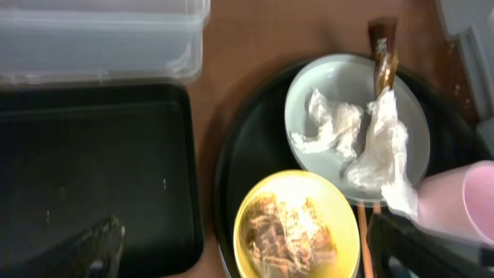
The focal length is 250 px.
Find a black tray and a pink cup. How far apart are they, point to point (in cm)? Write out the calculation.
Black tray: at (98, 158), depth ≈ 26.1 cm
Pink cup: at (457, 191), depth ≈ 23.5 cm
Offset in the image plane ≈ 35.6 cm
Depth offset = 26.1 - 23.5 = 2.6 cm
Distance = sqrt(offset in the image plane^2 + depth offset^2) = sqrt(35.6^2 + 2.6^2) = 35.7 cm
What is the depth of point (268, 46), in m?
0.34
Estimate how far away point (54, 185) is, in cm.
24.7
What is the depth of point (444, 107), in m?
0.34
